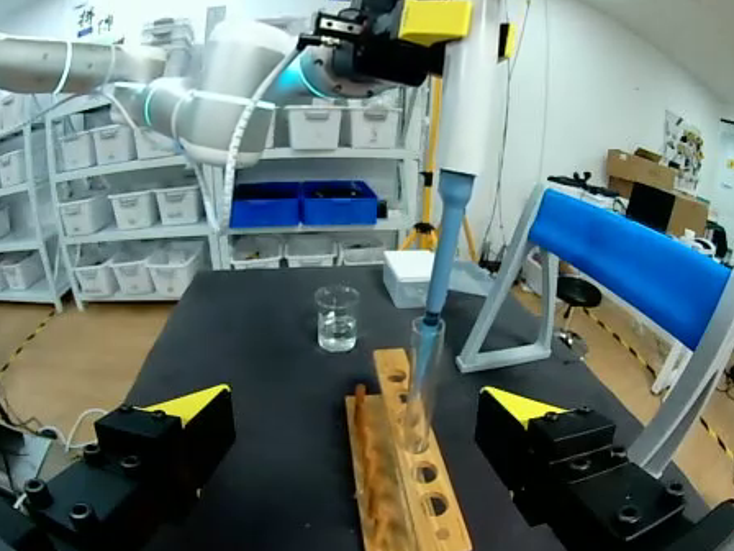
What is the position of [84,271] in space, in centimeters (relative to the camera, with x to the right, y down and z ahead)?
(-182.1, -2.0, 168.6)

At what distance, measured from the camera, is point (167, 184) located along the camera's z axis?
6.663 feet

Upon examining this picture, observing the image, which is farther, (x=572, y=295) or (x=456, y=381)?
(x=572, y=295)

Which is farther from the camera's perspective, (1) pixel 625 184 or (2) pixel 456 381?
(1) pixel 625 184

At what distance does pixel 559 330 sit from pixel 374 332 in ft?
5.802

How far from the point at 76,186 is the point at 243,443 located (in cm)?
270.3

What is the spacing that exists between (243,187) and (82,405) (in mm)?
1690

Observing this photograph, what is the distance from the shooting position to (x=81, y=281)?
1730 mm

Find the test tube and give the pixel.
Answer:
(423, 366)

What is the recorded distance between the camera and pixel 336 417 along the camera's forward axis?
394mm

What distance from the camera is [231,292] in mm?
669

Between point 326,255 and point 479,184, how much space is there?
1.326 meters

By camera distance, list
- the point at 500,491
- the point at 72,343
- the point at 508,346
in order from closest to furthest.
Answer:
the point at 500,491, the point at 508,346, the point at 72,343

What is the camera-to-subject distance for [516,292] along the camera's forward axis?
2443mm

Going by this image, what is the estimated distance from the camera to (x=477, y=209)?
8.581 ft

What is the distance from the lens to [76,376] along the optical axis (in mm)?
1285

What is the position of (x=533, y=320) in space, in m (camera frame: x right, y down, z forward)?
(0.316, 0.086, 0.600)

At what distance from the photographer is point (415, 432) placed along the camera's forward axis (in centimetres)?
24.7
